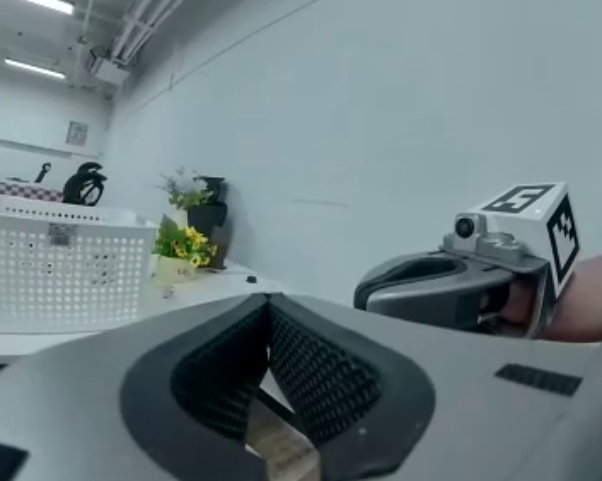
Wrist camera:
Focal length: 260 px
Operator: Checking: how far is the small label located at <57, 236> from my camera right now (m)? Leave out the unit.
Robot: 0.321
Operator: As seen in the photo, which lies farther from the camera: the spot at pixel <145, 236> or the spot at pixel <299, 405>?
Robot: spot at pixel <145, 236>
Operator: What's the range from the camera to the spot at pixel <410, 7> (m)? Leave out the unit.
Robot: 0.737
